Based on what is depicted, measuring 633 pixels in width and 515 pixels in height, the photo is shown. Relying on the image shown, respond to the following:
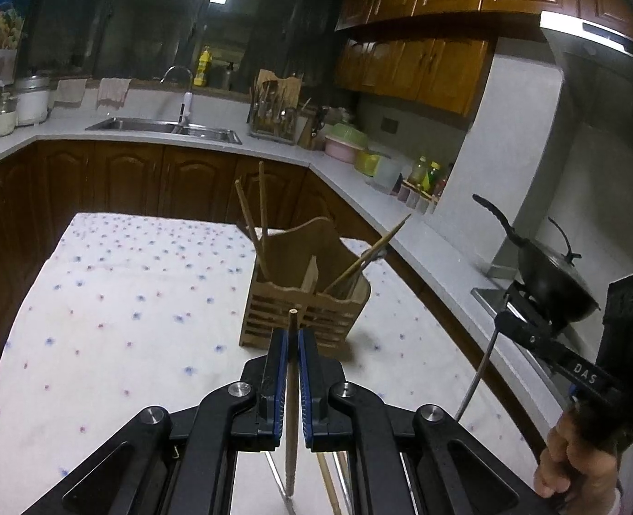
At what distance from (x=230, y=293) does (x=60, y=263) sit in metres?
0.318

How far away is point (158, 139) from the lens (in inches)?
40.50

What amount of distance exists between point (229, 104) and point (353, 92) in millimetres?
944

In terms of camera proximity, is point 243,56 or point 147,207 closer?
point 147,207

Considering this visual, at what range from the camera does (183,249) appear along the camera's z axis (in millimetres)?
509

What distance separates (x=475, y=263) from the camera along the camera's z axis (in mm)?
864

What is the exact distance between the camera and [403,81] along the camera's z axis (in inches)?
44.76

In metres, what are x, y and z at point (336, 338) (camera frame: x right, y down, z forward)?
(0.028, 0.111, 0.382)

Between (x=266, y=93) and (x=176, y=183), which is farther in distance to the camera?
(x=266, y=93)

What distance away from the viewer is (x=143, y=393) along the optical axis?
0.822 feet

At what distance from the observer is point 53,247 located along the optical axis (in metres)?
1.033

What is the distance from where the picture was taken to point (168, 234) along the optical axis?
531 millimetres

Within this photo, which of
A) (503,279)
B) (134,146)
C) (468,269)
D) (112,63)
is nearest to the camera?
(468,269)

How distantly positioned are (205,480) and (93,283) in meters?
0.448

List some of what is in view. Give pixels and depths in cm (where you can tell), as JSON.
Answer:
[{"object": "wooden holder", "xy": [305, 301], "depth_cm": 33.9}, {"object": "dotted tablecloth", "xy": [128, 311], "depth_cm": 33.6}, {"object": "wooden chopstick", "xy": [291, 421]}]

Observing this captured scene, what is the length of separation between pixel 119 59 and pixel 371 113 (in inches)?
70.77

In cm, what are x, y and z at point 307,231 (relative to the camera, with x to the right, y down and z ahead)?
(-1.2, -3.4, 36.3)

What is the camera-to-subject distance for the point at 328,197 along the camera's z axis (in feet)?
3.900
